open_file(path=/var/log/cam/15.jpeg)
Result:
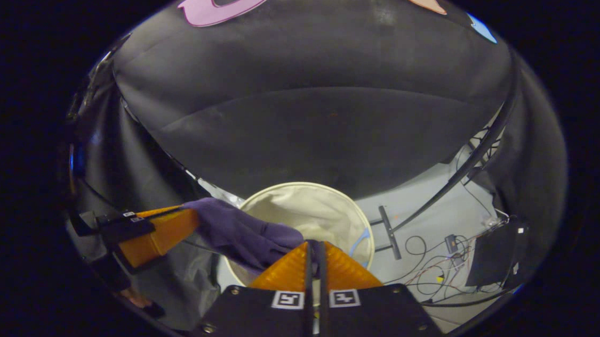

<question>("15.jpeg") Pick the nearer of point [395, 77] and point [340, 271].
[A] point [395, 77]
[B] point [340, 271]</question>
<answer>B</answer>
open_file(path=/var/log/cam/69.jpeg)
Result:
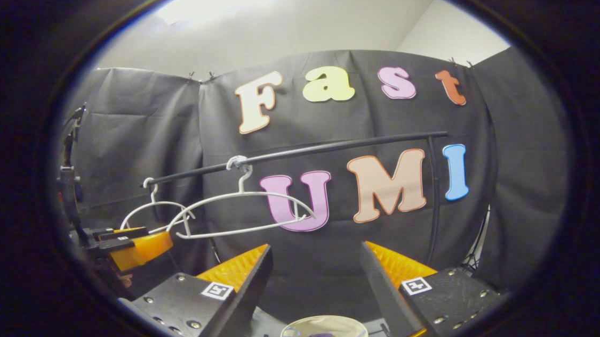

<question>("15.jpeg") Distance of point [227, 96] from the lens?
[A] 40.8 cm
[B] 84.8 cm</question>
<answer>A</answer>
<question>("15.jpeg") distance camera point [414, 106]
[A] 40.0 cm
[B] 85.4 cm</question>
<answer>A</answer>
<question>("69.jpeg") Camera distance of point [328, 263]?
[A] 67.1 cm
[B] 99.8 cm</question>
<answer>A</answer>
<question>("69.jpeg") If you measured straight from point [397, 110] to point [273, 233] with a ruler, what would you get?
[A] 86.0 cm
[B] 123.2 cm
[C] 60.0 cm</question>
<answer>A</answer>
